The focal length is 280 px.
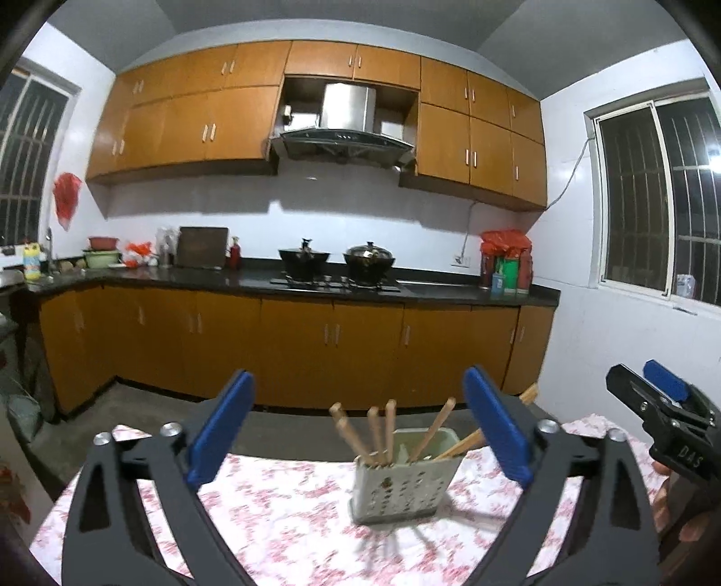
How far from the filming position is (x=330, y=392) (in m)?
1.521

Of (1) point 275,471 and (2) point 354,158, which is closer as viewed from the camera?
(1) point 275,471

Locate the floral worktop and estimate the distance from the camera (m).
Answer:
(271, 519), 0.283 m

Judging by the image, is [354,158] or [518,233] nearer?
[354,158]

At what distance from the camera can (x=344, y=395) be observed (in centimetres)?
153.6

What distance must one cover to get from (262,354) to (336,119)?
1483 millimetres

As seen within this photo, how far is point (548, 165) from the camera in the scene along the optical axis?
1.663m

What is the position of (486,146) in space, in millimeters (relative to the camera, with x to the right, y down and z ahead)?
(881, -1021, 1601)

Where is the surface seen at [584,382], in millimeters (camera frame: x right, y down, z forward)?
(1440, 575, 1284)

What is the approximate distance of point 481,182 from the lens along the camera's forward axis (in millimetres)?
1641

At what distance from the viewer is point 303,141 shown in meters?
1.404

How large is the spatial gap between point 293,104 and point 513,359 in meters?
2.425

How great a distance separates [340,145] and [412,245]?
910 millimetres

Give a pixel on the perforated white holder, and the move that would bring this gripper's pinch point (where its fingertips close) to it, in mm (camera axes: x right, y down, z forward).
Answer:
(401, 492), offset (54, 220, 157)

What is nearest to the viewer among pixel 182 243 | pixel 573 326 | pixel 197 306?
pixel 197 306

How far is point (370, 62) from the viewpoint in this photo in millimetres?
1397

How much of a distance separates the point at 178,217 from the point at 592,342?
301.9 cm

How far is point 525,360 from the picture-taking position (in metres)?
1.674

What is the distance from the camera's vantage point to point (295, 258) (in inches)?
60.74
